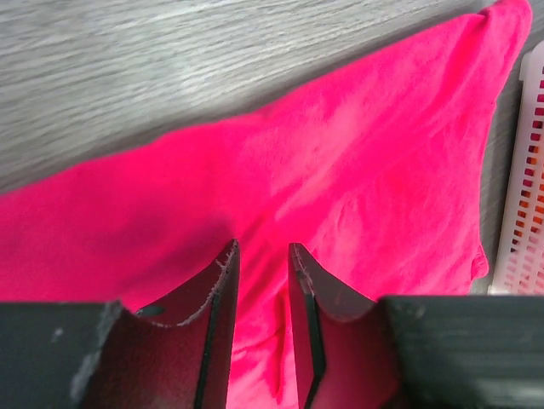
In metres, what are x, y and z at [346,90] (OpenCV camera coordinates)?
(0.035, -0.053, 0.157)

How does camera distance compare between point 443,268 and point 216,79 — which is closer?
point 216,79

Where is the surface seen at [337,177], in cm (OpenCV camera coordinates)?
(3.4, -1.4, 17.5)

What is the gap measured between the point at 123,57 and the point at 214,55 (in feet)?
0.109

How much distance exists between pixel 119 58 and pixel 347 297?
0.104 meters

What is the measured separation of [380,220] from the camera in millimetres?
208

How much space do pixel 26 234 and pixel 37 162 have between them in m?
0.023

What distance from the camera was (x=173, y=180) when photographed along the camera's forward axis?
0.126 m

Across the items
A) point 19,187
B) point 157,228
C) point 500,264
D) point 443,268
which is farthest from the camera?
point 500,264

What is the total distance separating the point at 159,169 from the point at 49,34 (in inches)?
2.01

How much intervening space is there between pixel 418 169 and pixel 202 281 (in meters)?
0.167

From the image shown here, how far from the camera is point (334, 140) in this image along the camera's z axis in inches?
6.41

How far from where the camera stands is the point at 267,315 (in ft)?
0.563

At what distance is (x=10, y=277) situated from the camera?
0.107 meters

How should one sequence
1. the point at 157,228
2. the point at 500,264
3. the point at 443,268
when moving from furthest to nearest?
the point at 500,264 > the point at 443,268 > the point at 157,228

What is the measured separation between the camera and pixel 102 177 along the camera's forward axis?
0.113 meters

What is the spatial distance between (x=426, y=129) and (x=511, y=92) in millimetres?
131

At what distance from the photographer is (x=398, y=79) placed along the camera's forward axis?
0.174 m

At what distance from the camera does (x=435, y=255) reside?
0.251m

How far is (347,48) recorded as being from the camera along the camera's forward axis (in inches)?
6.44

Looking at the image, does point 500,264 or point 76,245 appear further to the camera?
point 500,264

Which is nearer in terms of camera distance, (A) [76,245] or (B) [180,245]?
(A) [76,245]

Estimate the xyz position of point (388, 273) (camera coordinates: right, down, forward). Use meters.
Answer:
(0.080, 0.047, 0.227)
